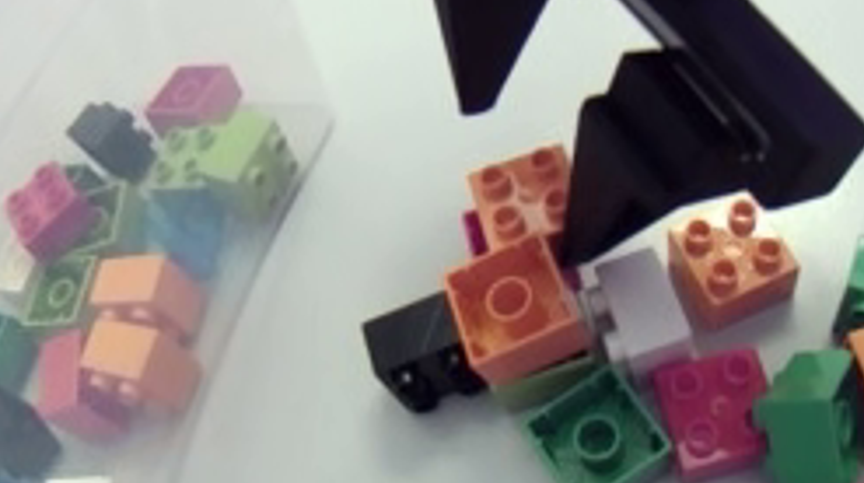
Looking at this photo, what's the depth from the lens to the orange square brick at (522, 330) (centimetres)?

21.7 cm

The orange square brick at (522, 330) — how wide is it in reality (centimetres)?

3.2 cm

